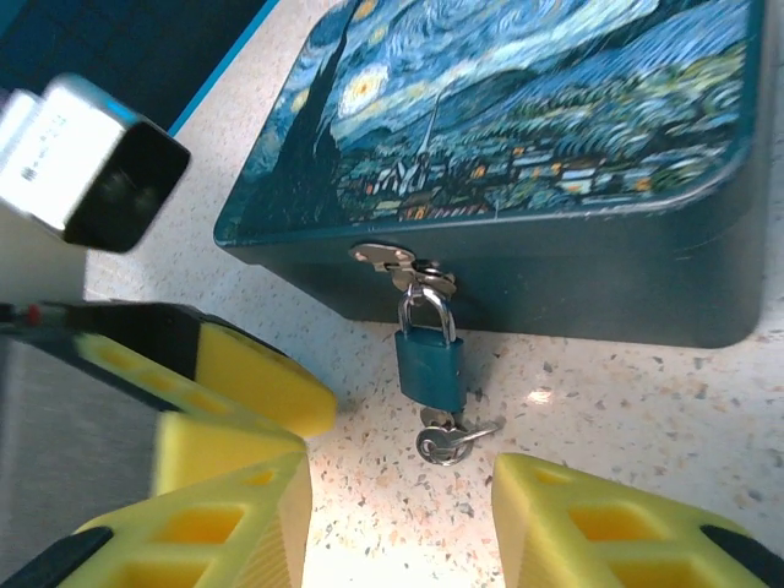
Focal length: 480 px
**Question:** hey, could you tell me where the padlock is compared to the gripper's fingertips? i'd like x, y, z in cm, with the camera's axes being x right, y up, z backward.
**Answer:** 1.0, 1.7, -6.3

